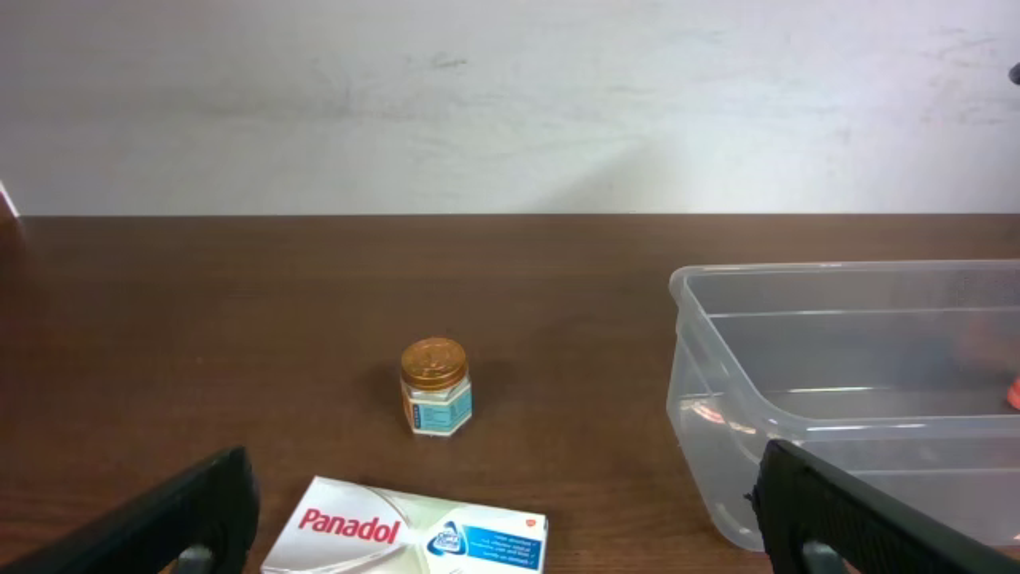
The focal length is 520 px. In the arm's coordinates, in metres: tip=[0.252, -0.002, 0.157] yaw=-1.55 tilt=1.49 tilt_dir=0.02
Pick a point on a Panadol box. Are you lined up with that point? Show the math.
Panadol box: at (424, 528)
Going straight down, the gripper lands: below the image
Offset right in the image: about -0.037 m
Offset up in the image: about 0.084 m
Image right, in the arm's axes = (cos(yaw), sin(yaw)) = (cos(-1.55), sin(-1.55)) = (0.021, -1.000)
Image up, in the arm's axes = (-sin(yaw), cos(yaw)) = (1.000, 0.021)
Move = offset right * image right + offset up * image up = -0.037 * (0.021, -1.000) + 0.084 * (1.000, 0.021) = (0.083, 0.039) m
Target = tip + move = (0.252, -0.002) + (0.083, 0.039) = (0.335, 0.037) m
Distance to move = sqrt(0.083^2 + 0.039^2) = 0.092 m
Lined up (within 0.02 m)? 0.092 >= 0.02, so no
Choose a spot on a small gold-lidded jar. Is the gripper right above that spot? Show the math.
Small gold-lidded jar: at (434, 385)
Going straight down, the gripper lands: below the image
Offset right in the image: about -0.043 m
Offset up in the image: about 0.166 m
Image right, in the arm's axes = (cos(yaw), sin(yaw)) = (cos(-1.55), sin(-1.55)) = (0.021, -1.000)
Image up, in the arm's axes = (-sin(yaw), cos(yaw)) = (1.000, 0.021)
Move = offset right * image right + offset up * image up = -0.043 * (0.021, -1.000) + 0.166 * (1.000, 0.021) = (0.165, 0.046) m
Target = tip + move = (0.252, -0.002) + (0.165, 0.046) = (0.417, 0.044) m
Distance to move = sqrt(0.165^2 + 0.046^2) = 0.171 m
Lined up (within 0.02 m)? 0.171 >= 0.02, so no
